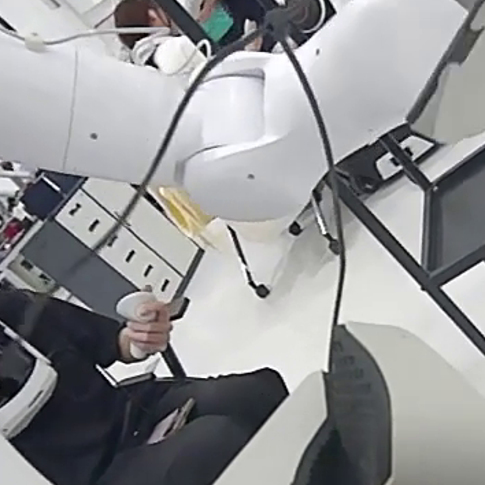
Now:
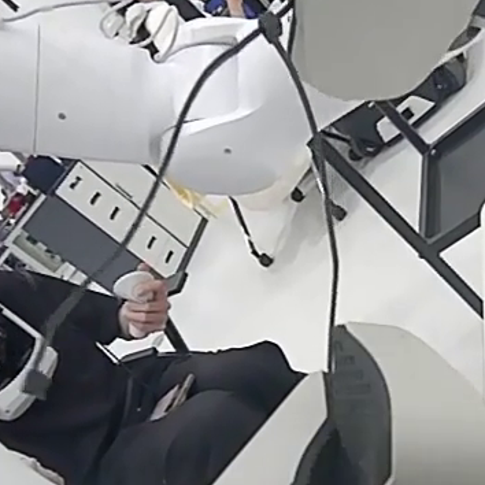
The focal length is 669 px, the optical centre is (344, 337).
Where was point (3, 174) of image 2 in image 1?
[0, 199]
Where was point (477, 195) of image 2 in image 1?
[481, 230]
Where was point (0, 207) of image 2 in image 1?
out of view
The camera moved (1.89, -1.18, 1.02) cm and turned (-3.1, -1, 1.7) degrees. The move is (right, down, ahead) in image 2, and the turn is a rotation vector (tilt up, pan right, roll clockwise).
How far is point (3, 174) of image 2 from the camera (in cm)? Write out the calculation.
Same point in image 1: (0, 199)
Lens distortion: small
With the camera's turn undone = (0, 199) rotated by (3.1, 1, -1.7) degrees = (6, 172)
Parallax in x = 6 - 3 = 3 px, too small to triangulate
Depth ≈ 350.8 cm
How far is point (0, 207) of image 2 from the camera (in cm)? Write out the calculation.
Same point in image 1: out of view, so can't triangulate
Depth ≈ 347.0 cm
